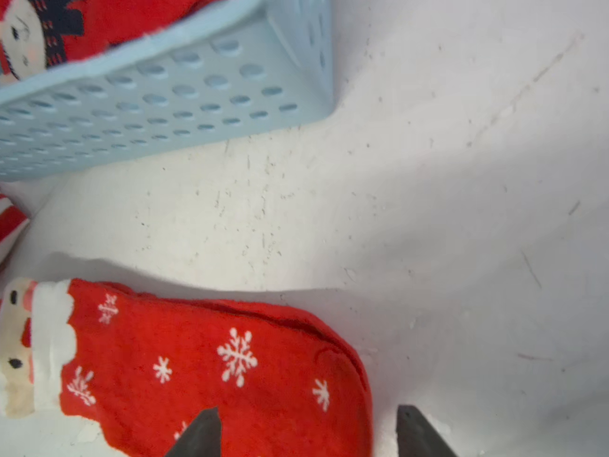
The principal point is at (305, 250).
- How far is the Santa sock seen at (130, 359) from the closed-fingertip point along each camera axis (x right, y down, z forward)? Report x, y, z in centimeters, measured from the fingertips.
= (-9.6, 0.8, 7.8)
